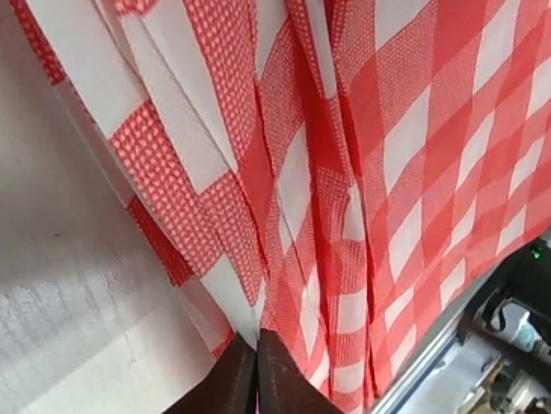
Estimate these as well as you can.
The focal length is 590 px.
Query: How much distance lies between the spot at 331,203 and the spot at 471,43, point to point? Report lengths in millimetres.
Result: approximately 87 millimeters
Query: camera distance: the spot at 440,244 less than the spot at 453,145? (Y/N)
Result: N
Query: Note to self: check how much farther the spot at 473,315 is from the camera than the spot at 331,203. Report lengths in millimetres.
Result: approximately 361 millimeters
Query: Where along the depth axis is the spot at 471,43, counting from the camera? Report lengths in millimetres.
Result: approximately 223 millimeters
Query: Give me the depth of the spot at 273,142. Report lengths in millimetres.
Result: approximately 150 millimeters
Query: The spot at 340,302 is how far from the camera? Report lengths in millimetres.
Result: approximately 231 millimeters
